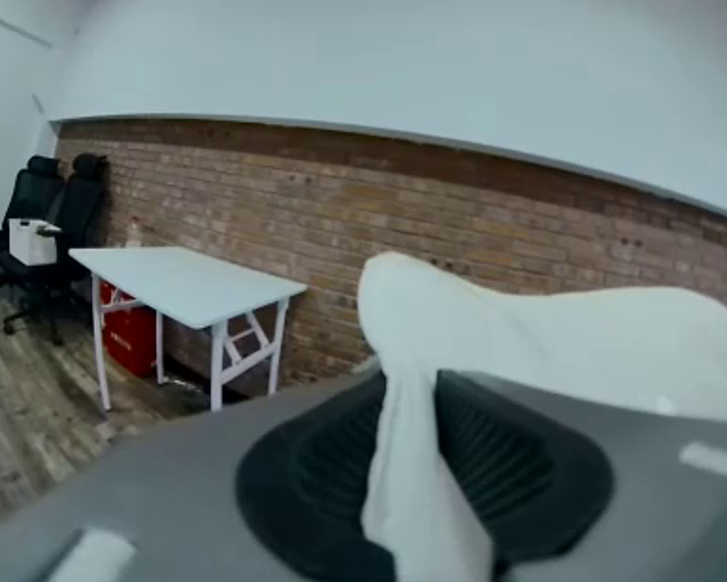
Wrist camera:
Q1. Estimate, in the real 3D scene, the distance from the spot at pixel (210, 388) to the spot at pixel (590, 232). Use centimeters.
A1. Going straight from the spot at pixel (210, 388) to the spot at pixel (590, 232) covers 201.1 cm.

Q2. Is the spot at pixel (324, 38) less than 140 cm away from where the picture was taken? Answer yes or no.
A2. yes

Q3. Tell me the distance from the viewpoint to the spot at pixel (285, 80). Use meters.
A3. The depth of the spot at pixel (285, 80) is 0.992 m.

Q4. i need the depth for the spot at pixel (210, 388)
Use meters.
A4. Looking through the camera, the spot at pixel (210, 388) is about 1.526 m away.

